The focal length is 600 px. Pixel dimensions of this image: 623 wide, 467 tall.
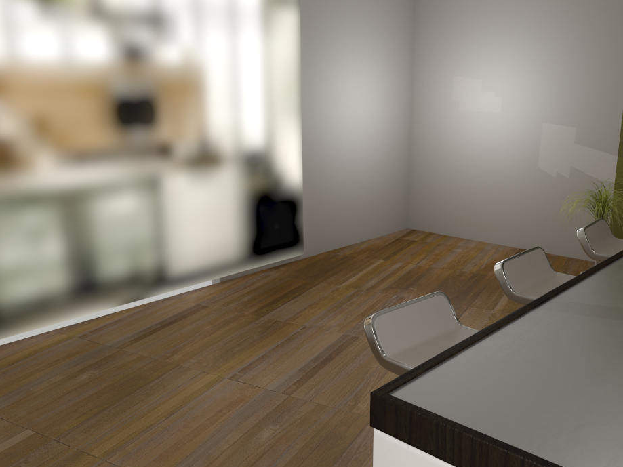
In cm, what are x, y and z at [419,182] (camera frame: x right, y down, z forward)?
(120, -56, 666)

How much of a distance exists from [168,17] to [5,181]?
1611 mm

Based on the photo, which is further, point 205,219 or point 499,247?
point 499,247

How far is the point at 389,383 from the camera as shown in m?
0.87

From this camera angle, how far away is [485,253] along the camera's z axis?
582cm

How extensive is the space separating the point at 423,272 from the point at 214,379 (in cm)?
249

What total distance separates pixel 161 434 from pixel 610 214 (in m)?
3.36

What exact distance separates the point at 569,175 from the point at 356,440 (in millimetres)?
3819

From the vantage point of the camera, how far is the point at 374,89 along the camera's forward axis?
6069 mm

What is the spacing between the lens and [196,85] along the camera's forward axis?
4524 mm

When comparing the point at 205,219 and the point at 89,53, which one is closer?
the point at 89,53

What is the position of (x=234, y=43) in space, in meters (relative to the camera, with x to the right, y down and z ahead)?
(-0.60, -1.49, 4.72)

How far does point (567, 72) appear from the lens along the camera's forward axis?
538 centimetres

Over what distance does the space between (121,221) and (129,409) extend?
5.36 ft

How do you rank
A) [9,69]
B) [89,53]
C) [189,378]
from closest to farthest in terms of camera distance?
[189,378] < [9,69] < [89,53]

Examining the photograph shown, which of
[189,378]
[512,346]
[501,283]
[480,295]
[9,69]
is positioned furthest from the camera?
[480,295]

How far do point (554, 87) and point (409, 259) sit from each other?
2027 millimetres

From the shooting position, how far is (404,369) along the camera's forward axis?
1.80 meters

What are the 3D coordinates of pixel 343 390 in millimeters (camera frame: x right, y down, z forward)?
(169, 834, 3175)

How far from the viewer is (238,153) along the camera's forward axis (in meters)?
4.91

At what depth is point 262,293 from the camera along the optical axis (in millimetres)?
4727

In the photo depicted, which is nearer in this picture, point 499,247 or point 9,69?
point 9,69

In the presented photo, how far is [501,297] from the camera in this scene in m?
4.59
